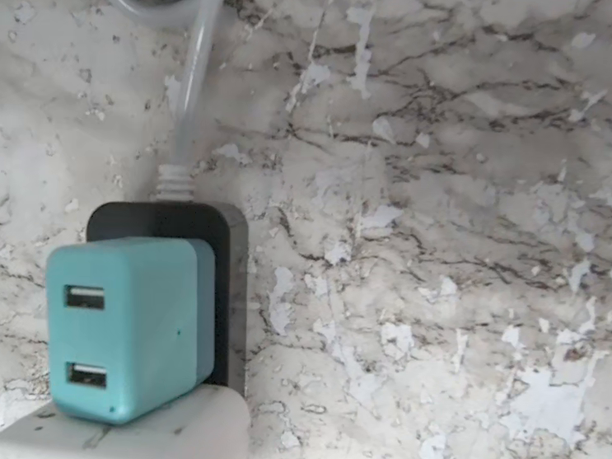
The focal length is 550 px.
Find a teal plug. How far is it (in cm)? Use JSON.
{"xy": [128, 289], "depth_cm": 13.4}
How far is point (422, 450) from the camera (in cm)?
20.4
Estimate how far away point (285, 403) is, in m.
0.210
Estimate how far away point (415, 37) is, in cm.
18.6
